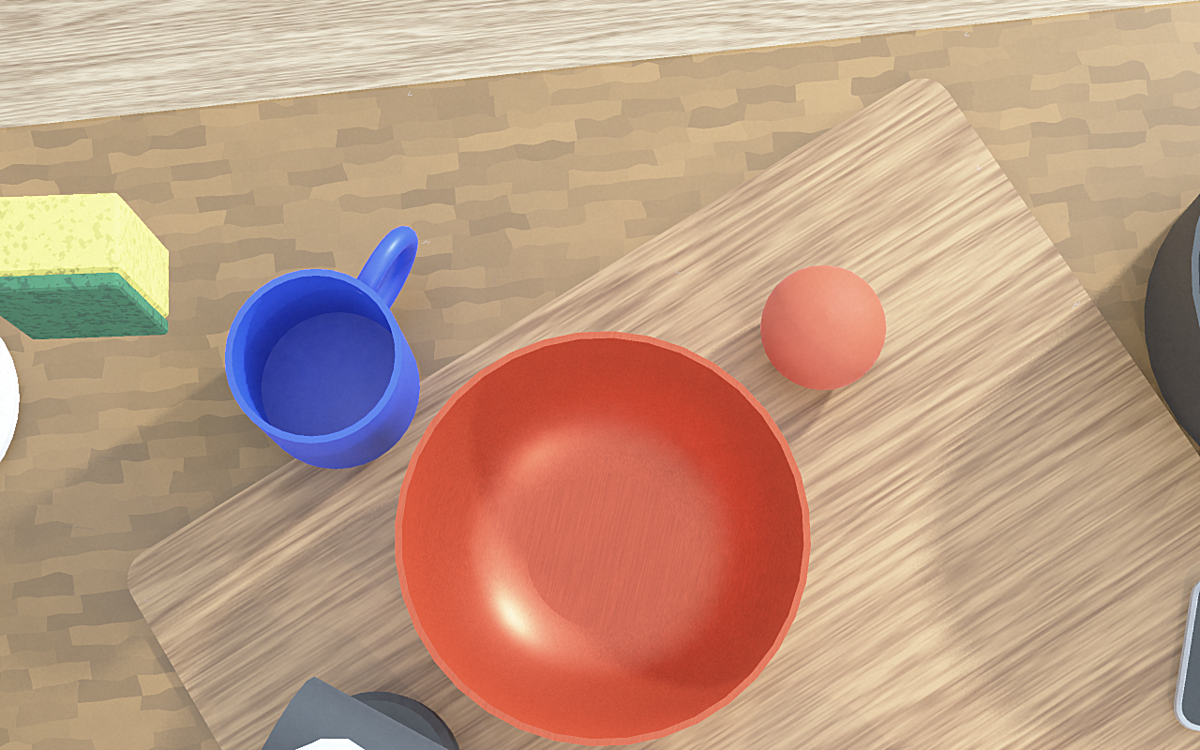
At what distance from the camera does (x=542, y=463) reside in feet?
3.20

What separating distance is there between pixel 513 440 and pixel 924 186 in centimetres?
23.0

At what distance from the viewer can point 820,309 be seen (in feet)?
3.08

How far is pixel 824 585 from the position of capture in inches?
38.27

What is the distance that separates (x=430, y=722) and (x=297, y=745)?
5.03 inches

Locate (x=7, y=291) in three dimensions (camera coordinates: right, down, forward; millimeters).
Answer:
(-218, -31, 783)

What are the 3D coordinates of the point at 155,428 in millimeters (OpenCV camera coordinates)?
(-208, 25, 992)

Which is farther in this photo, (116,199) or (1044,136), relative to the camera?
(1044,136)

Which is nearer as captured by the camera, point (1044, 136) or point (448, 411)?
point (448, 411)

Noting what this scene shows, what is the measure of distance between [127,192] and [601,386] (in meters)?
0.25

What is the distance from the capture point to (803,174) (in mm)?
1008

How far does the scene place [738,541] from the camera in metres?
0.96

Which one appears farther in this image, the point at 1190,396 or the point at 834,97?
the point at 834,97

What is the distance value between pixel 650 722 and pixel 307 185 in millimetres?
305

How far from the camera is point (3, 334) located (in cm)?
100.2

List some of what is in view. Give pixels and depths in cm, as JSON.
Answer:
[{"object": "bowl", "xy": [602, 538], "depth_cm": 97.3}, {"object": "ball", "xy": [823, 327], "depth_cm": 93.7}]

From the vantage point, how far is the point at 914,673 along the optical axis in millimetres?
964

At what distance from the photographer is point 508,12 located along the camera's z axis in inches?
76.76
